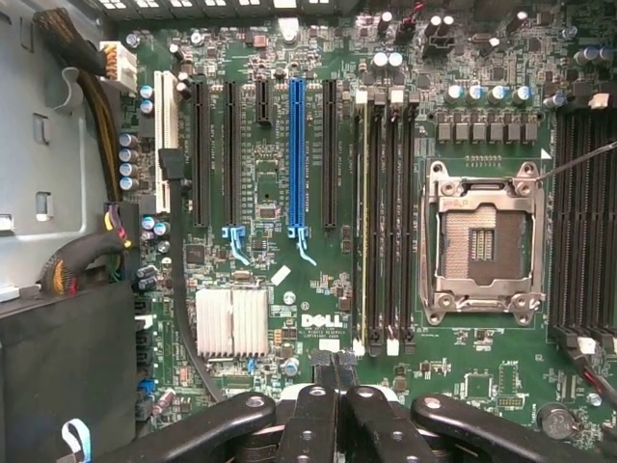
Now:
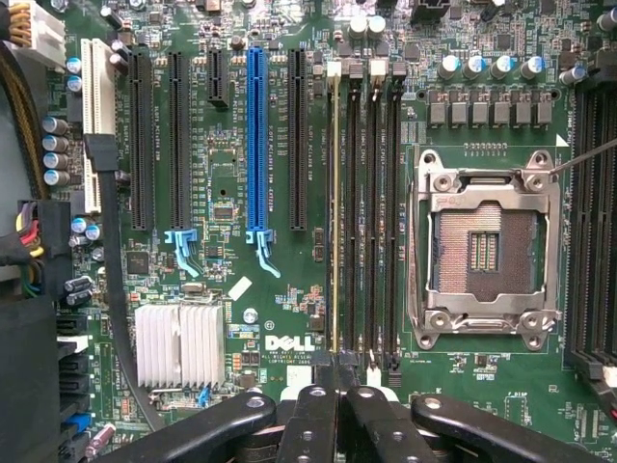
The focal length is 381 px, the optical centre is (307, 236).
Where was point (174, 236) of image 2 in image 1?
[230, 232]
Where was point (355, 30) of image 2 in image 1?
[377, 64]
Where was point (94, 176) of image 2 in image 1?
[164, 182]
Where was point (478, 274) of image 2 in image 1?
[477, 263]
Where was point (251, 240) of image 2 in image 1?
[292, 235]
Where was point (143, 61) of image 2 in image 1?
[203, 88]
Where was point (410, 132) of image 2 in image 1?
[421, 147]
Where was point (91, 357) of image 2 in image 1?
[155, 333]
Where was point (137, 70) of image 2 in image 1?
[199, 96]
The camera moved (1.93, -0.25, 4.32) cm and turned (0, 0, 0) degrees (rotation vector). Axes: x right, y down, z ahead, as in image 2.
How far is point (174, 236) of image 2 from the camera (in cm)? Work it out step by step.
Same point in image 1: (230, 232)
Lens distortion: small
With the camera's turn undone = (230, 232) rotated by (0, 0, 0) degrees = (230, 232)
Parallax in x = 230 - 174 = 56 px
Pixels from centre = 230 - 307 = -77 px
Depth = (focal length × move right - pixels from centre × move ahead) / parallax = (381 × 1.93 - (-77) × 4.32) / 56 = (735.33 - (-332.64)) / 56 = 1067.97 / 56 = 19.1 cm
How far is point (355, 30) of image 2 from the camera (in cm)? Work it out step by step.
Same point in image 1: (377, 64)
Lens distortion: small
With the camera's turn undone = (377, 64) rotated by (0, 0, 0) degrees = (377, 64)
Parallax in y = 64 - 30 = 34 px
Pixels from centre = 64 - 236 = -172 px
Depth = (focal length × move down - pixels from centre × move ahead) / parallax = (381 × (-0.25) - (-172) × 4.32) / 34 = (-95.25 - (-743.04)) / 34 = 647.79 / 34 = 19.1 cm
